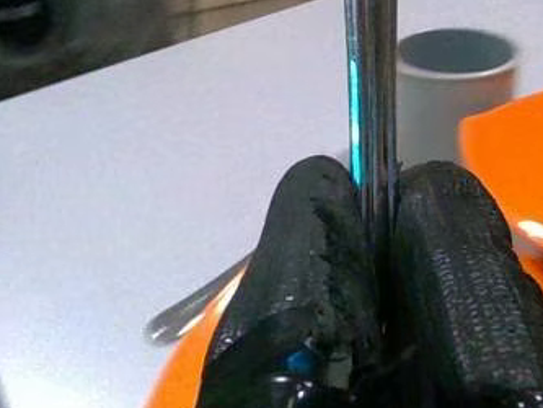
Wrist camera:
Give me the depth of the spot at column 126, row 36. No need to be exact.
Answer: 87 centimetres.
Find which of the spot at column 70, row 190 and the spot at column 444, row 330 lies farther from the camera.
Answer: The spot at column 70, row 190.
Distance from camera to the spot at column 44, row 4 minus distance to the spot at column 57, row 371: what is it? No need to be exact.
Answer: 48 centimetres.
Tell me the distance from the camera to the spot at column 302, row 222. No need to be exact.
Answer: 7 centimetres.
